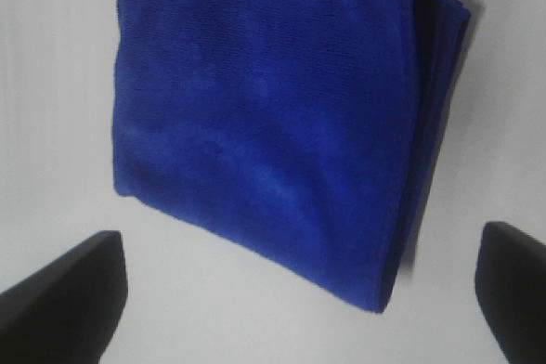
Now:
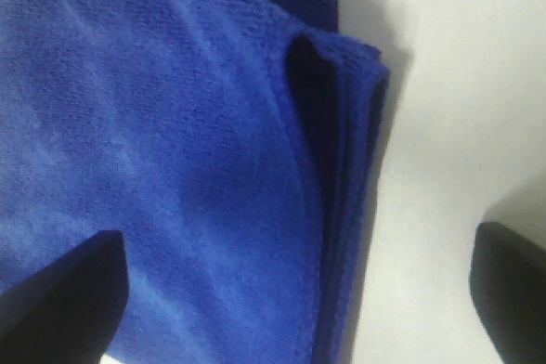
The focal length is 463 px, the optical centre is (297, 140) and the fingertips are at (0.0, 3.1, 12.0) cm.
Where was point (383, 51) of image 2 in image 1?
[464, 3]
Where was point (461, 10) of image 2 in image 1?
out of view
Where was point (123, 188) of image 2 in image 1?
[256, 106]
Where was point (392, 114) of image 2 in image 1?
[466, 48]
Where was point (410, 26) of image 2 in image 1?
out of view
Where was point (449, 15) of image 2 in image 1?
out of view
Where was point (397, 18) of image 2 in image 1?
out of view
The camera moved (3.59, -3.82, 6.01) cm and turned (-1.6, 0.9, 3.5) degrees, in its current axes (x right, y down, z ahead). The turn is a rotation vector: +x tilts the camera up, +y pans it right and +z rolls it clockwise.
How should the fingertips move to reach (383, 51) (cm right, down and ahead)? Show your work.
In image 1: (464, 3)
Lens distortion: small
With the camera's turn undone = (464, 3) rotated by (1.6, -0.9, -3.5) degrees = (448, -20)
Disparity in y = -20 - 51 = -71 px
Pixels from centre = -20 - 140 = -160 px
Depth = (focal length · move down - pixels from centre · move ahead) / disparity = (463 · (-3.82) - (-160) · 6.01) / (-71) = (-1768.66 - (-961.6)) / (-71) = -807.06 / (-71) = 11.4 cm
Right of the camera = (x - centre x) · depth / focal length = (383 - 297) · 11.4 / 463 = 2.1 cm
Down from the camera = (y - centre y) · depth / focal length = (51 - 140) · 11.4 / 463 = -2.2 cm
From the fingertips = (right, down, depth) - fingertips = (2.1, -2.2, 11.4) - (0.0, 3.1, 12.0) = (2.1, -5.3, -0.6) cm
Between the fingers? no
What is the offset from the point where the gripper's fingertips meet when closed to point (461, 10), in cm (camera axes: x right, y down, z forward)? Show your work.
In image 1: out of view, so can't triangulate
Estimated depth ≈ 11.2 cm
Right of the camera = (x - centre x) · depth / focal length = (461 - 297) · 11.2 / 463 = 4.0 cm
Down from the camera = (y - centre y) · depth / focal length = (10 - 140) · 11.2 / 463 = -3.1 cm
From the fingertips = (right, down, depth) - fingertips = (4.0, -3.1, 11.2) - (0.0, 3.1, 12.0) = (4.0, -6.2, -0.8) cm
Between the fingers? no
